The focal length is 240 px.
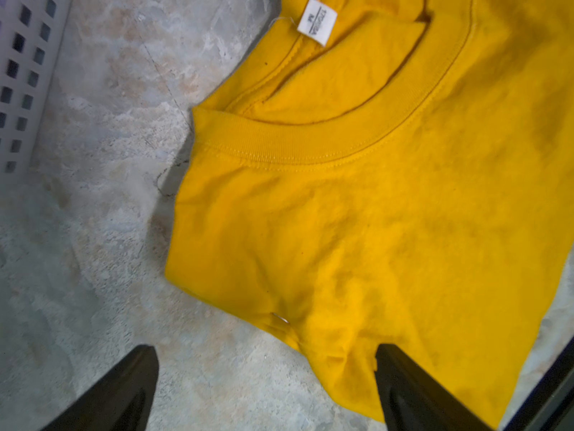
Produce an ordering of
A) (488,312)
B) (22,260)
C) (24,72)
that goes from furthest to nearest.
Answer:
(488,312)
(22,260)
(24,72)

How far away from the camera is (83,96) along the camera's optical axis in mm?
126

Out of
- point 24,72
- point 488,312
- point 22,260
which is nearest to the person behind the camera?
point 24,72

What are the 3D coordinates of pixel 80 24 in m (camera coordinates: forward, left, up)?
(0.122, 0.113, 0.097)

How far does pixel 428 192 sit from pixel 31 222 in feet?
0.775

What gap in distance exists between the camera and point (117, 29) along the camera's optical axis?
125 millimetres

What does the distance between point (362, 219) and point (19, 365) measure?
0.233 m

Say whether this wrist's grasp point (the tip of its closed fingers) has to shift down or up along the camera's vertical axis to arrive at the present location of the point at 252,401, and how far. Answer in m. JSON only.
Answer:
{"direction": "down", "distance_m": 0.068}

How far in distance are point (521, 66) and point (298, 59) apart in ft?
0.411

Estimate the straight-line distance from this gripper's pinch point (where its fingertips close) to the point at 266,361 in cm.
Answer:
7.6

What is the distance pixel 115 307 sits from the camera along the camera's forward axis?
0.470ft

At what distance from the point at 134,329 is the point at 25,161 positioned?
0.362 ft

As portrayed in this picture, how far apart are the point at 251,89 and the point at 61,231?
13.8 centimetres

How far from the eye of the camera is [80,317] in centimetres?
14.1

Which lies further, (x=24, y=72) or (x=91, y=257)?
(x=91, y=257)

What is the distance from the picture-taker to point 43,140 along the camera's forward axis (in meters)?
0.126

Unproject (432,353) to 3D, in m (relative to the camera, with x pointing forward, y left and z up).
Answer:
(0.156, -0.088, -0.080)

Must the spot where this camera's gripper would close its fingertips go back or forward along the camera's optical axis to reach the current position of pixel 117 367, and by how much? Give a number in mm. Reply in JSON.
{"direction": "back", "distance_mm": 22}

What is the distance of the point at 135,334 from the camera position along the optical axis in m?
0.147

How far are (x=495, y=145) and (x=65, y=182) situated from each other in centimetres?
25.2

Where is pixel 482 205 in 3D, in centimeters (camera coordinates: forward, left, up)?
(15.3, -11.5, 0.6)

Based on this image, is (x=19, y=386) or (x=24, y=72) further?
(x=19, y=386)

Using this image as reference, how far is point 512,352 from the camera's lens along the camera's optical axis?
168 mm

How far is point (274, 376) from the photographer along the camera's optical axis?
0.161 meters

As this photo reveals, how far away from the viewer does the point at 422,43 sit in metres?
0.140

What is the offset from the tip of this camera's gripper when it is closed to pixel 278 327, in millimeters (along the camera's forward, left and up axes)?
(46, -3, -11)
